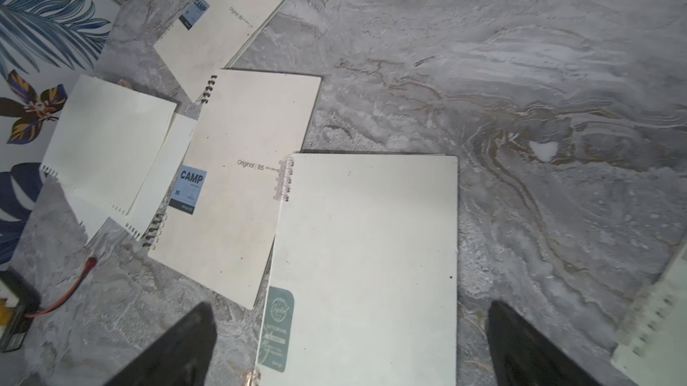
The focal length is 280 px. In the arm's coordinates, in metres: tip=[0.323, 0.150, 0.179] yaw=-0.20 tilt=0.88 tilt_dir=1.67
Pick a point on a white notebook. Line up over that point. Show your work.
White notebook: pixel (358, 339)
Spot straight below the gripper: (420, 292)
Offset right in the image ≈ -0.060 m
Offset up in the image ≈ -0.039 m
Image right, in the arm's axes = (cos(yaw), sin(yaw)) = (cos(-0.20), sin(-0.20)) = (0.980, -0.199)
Image up, in the arm's axes = (-sin(yaw), cos(yaw)) = (0.199, 0.980)
Move = offset right × image right + offset up × image up = -0.060 × (0.980, -0.199) + (-0.039) × (0.199, 0.980) = (-0.067, -0.026) m
New position = tip + move = (0.323, 0.150) + (-0.067, -0.026) = (0.256, 0.124) m
Length of the move = √((-0.067)² + (-0.026)²) = 0.072 m
Lined up before the move (within 0.02 m)? 0.072 ≥ 0.02, so no
